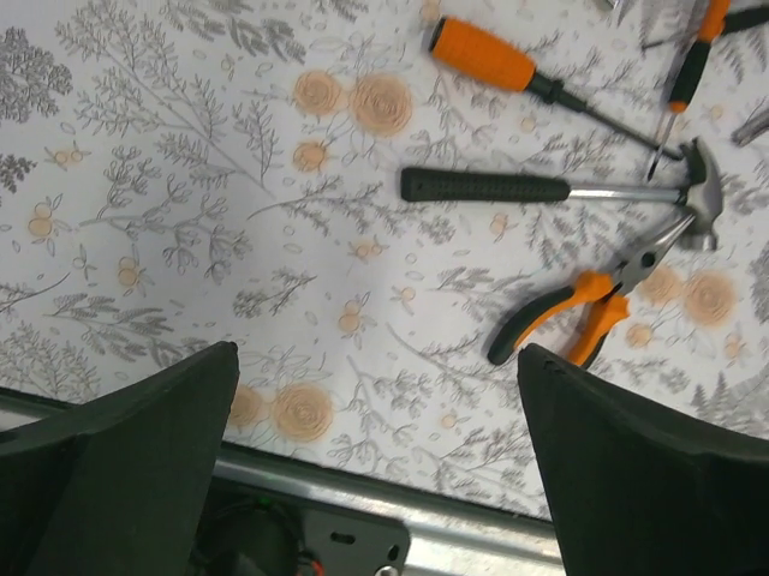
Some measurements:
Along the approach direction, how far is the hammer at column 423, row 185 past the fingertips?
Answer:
0.149 m.
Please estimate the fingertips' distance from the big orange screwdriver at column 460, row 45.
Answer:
0.209 m.
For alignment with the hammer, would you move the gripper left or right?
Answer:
Right.
